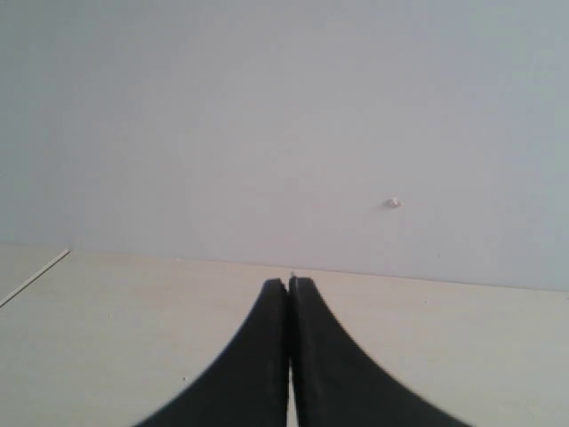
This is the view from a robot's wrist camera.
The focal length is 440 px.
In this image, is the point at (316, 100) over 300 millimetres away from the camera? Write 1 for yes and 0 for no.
1

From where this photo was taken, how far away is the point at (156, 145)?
approx. 647 millimetres

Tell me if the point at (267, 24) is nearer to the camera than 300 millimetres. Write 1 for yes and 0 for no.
0

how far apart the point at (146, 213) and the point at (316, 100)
approx. 317 millimetres

